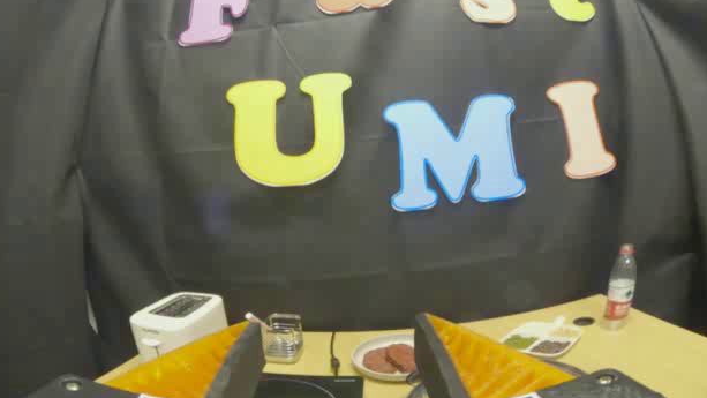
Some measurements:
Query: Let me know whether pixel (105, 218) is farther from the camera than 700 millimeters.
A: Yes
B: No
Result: A
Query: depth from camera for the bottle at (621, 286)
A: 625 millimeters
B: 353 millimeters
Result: A
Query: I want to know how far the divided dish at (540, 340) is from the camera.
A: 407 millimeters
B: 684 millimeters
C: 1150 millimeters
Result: B
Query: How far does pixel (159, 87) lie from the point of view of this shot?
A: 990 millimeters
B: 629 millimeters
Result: A
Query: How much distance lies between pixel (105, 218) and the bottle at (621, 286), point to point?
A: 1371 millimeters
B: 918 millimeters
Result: A
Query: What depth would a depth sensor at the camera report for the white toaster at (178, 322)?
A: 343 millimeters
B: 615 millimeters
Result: B
